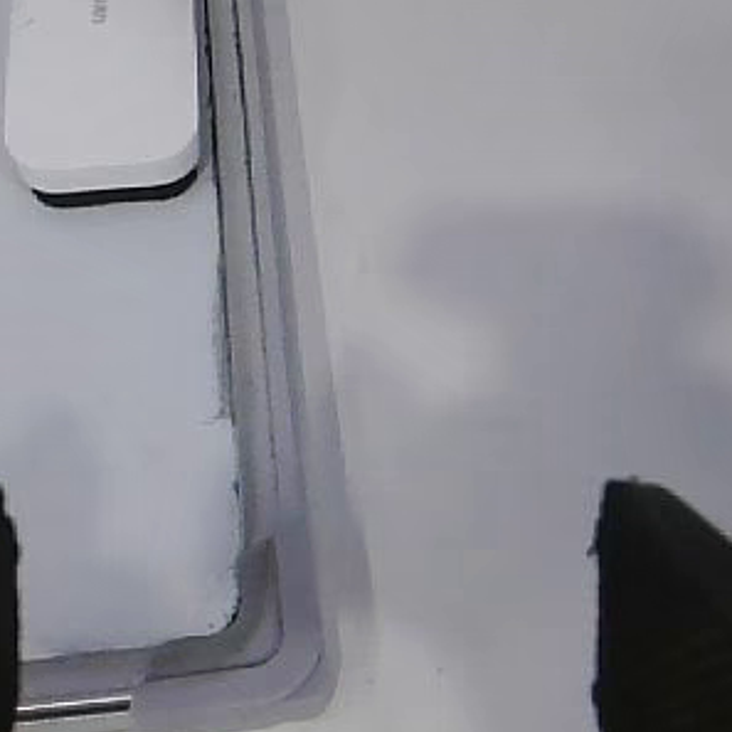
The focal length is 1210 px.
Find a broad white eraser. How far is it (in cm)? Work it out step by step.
Location: (99, 80)
Edge pixels: (12, 47), (197, 44)
Apparent span = √((197 - 12)² + (47 - 44)²) = 185 px
Real span ≈ 6.1 cm
Depth = focal length × real span / apparent span = 1210 × 6.1 / 185 = 39.9 cm
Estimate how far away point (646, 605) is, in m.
0.104
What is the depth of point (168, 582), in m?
0.315
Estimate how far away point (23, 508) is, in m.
0.331
